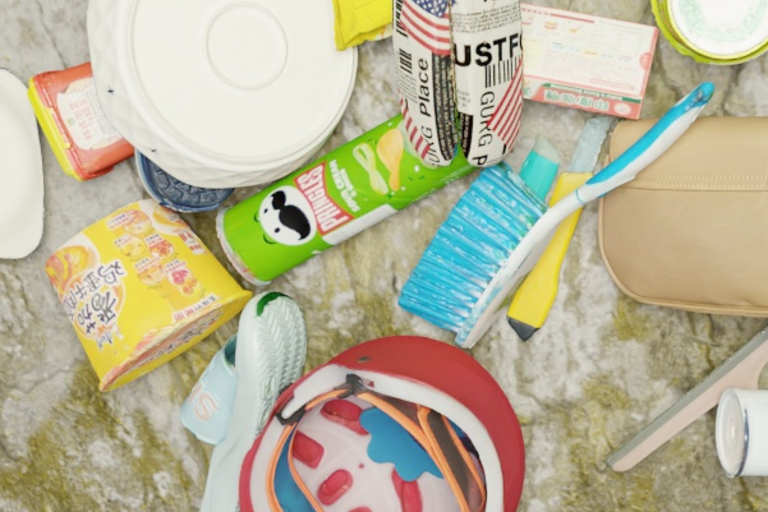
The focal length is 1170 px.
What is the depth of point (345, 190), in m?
0.893
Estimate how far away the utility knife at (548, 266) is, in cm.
94.5
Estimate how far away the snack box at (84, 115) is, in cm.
94.2
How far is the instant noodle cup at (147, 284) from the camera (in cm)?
94.7
